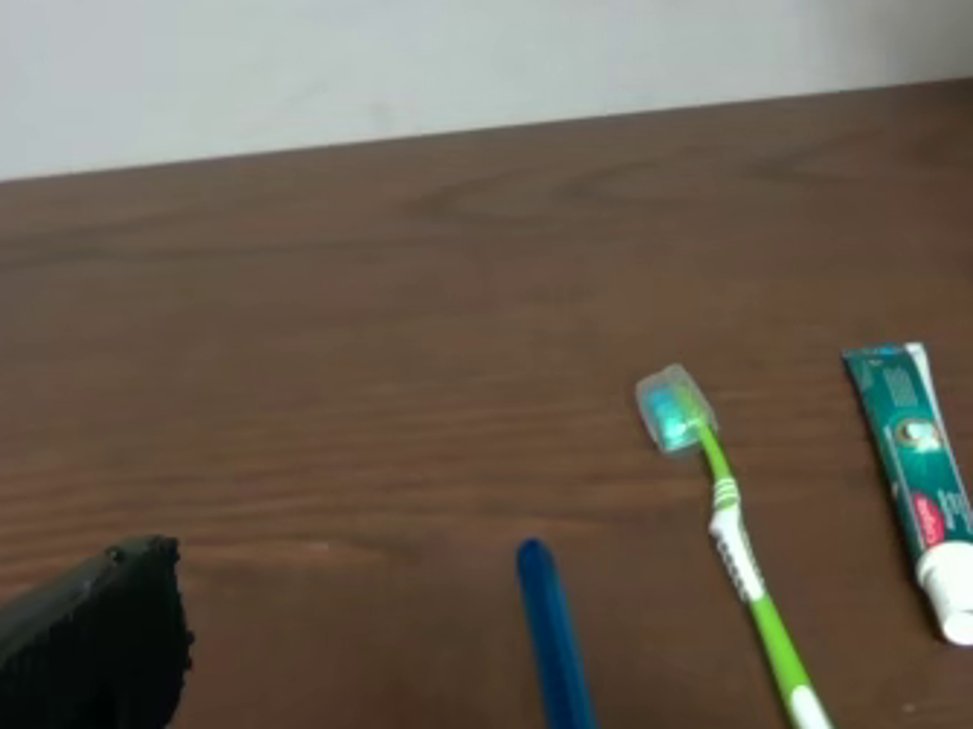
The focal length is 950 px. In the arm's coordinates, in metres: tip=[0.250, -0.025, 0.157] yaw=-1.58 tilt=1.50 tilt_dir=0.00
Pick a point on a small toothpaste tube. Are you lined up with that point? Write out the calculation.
Small toothpaste tube: at (893, 384)
Spot straight below the gripper: below the picture
Gap right in the picture: about 0.100 m
Gap up in the picture: about 0.217 m
Picture right, in the arm's axes = (cos(yaw), sin(yaw)) = (cos(-1.58), sin(-1.58)) = (-0.009, -1.000)
Picture up, in the arm's axes = (-sin(yaw), cos(yaw)) = (1.000, -0.009)
Move = gap right * picture right + gap up * picture up = 0.100 * (-0.009, -1.000) + 0.217 * (1.000, -0.009) = (0.216, -0.102) m
New position = tip + move = (0.250, -0.025) + (0.216, -0.102) = (0.466, -0.127) m
Distance to move = sqrt(0.216^2 + (-0.102)^2) = 0.239 m
Lined up (within 0.02 m)? 0.239 >= 0.02, so no
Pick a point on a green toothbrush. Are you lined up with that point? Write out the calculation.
Green toothbrush: at (675, 408)
Spot straight below the gripper: below the picture
Gap right in the picture: about 0.017 m
Gap up in the picture: about 0.217 m
Picture right, in the arm's axes = (cos(yaw), sin(yaw)) = (cos(-1.58), sin(-1.58)) = (-0.009, -1.000)
Picture up, in the arm's axes = (-sin(yaw), cos(yaw)) = (1.000, -0.009)
Move = gap right * picture right + gap up * picture up = 0.017 * (-0.009, -1.000) + 0.217 * (1.000, -0.009) = (0.217, -0.019) m
New position = tip + move = (0.250, -0.025) + (0.217, -0.019) = (0.467, -0.044) m
Distance to move = sqrt(0.217^2 + (-0.019)^2) = 0.218 m
Lined up (within 0.02 m)? 0.218 >= 0.02, so no
